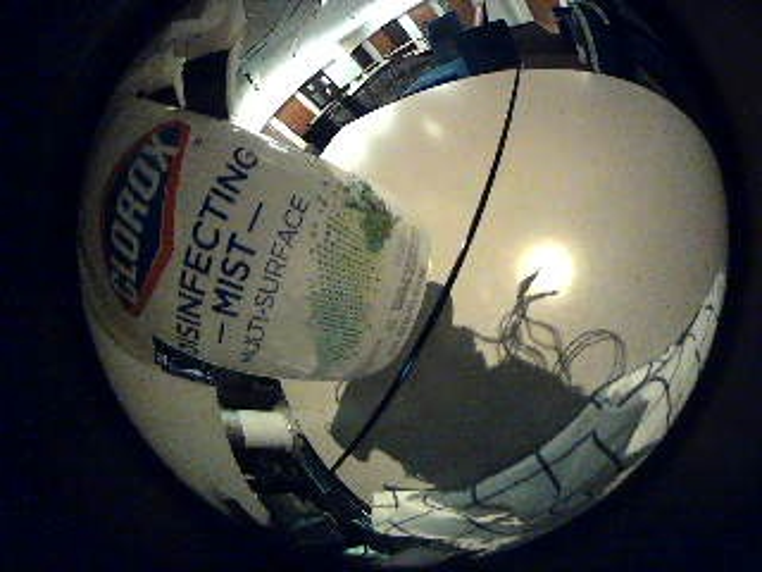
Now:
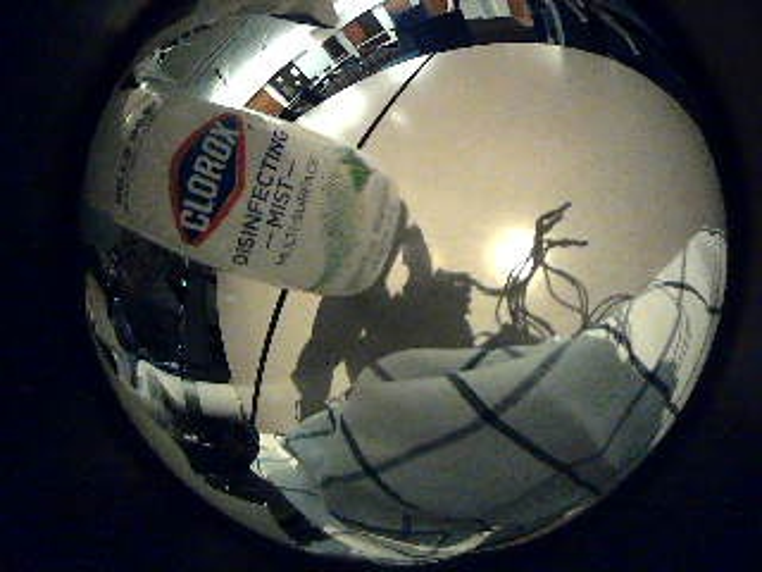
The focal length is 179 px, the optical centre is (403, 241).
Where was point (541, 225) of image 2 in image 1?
moved
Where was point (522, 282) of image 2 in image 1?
moved
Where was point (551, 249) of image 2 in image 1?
moved
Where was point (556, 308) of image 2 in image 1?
moved
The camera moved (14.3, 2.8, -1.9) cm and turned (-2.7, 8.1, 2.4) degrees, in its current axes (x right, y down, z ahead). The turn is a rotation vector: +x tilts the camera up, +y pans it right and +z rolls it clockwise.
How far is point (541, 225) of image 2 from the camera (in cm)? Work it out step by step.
In image 1: it moved, so can't triangulate
Estimated depth ≈ 9.5 cm
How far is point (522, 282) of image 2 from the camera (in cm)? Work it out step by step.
In image 1: it moved, so can't triangulate
Estimated depth ≈ 8.9 cm
